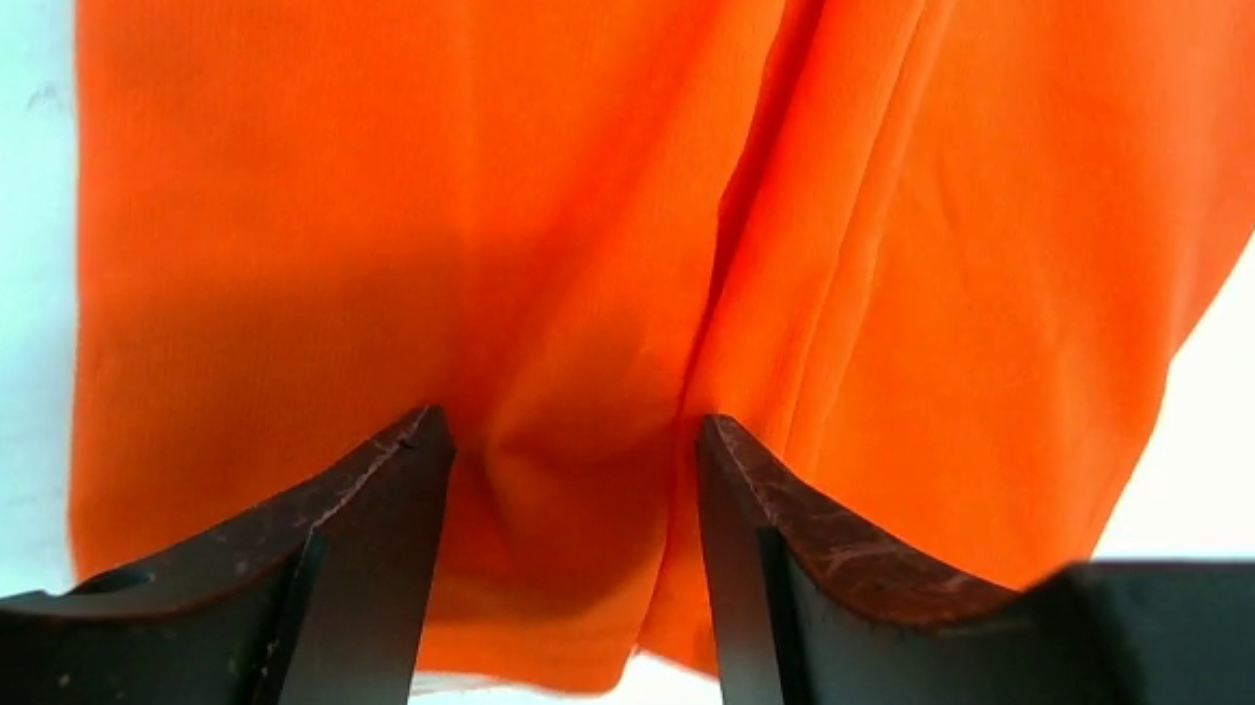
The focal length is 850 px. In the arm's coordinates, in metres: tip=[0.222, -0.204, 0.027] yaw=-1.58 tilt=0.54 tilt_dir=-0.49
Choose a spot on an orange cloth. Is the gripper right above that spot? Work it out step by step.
Orange cloth: pixel (865, 134)
Spot straight below the gripper: (563, 421)
Offset right in the image ≈ 0.055 m
Offset up in the image ≈ 0.049 m
Image right, in the arm's axes = (cos(yaw), sin(yaw)) = (cos(-1.58), sin(-1.58)) = (-0.009, -1.000)
Image up, in the arm's axes = (-sin(yaw), cos(yaw)) = (1.000, -0.009)
Move = offset right × image right + offset up × image up = 0.055 × (-0.009, -1.000) + 0.049 × (1.000, -0.009) = (0.049, -0.055) m
New position = tip + move = (0.222, -0.204) + (0.049, -0.055) = (0.271, -0.259) m
Distance to move = √(0.049² + (-0.055)²) = 0.074 m
Lined up (within 0.02 m)? 0.074 ≥ 0.02, so no
